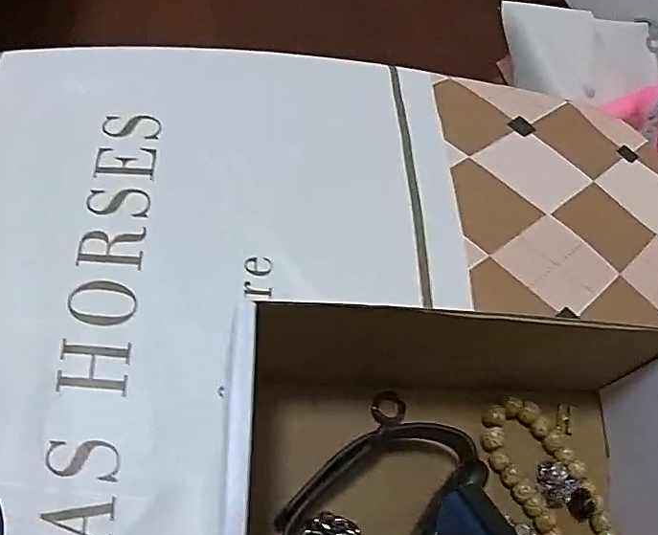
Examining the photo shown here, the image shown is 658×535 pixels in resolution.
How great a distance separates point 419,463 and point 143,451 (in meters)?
0.107

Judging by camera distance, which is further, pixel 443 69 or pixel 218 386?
pixel 443 69

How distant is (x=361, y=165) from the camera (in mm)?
288

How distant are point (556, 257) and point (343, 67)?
154 millimetres

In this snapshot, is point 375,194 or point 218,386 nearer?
point 218,386

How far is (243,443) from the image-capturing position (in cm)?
14.3

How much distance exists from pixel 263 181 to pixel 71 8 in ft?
2.989

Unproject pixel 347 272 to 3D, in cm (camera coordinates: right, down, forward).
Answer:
(0.8, 0.2, 25.7)

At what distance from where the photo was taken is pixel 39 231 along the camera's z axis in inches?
9.27

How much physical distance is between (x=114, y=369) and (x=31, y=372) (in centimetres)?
3.4

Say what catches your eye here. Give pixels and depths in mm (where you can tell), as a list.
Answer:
- tablecloth (41,211): 240 mm
- wooden bead string (549,489)
- cardboard box (415,336): 188 mm

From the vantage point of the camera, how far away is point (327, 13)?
104.9 centimetres

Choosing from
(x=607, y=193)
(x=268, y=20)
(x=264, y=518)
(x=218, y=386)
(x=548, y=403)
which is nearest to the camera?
(x=264, y=518)

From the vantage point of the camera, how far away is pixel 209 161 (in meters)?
0.270

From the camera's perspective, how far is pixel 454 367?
0.214 m

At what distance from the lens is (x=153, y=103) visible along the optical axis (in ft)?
0.926

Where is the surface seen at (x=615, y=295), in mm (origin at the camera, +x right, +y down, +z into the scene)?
(153, 11, 286)

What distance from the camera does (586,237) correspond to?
0.982 ft
